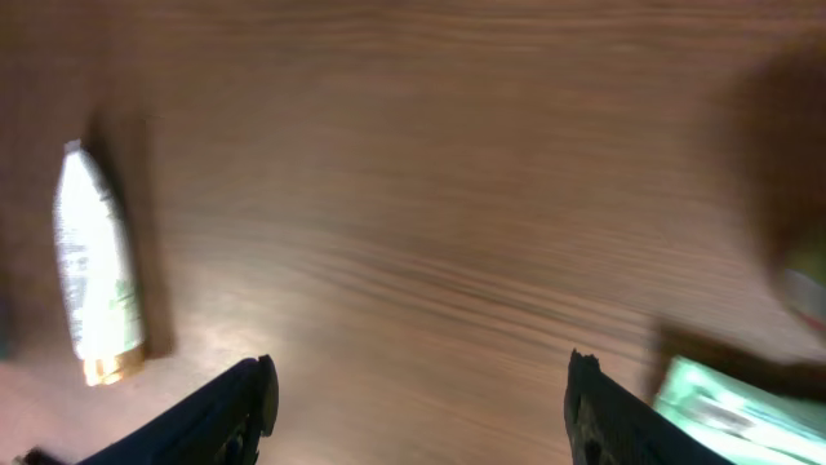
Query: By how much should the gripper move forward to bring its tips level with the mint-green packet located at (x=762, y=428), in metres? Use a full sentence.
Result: The remaining forward travel before the fingers are even with the mint-green packet located at (x=762, y=428) is 0.068 metres.
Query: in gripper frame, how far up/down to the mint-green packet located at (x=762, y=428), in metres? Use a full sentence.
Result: For the arm to point straight at the mint-green packet located at (x=762, y=428), its up/down shift in the gripper's own frame is 0.093 metres down.
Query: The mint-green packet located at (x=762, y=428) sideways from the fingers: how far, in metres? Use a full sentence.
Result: For the fingers to line up with the mint-green packet located at (x=762, y=428), the hand should shift 0.164 metres right.
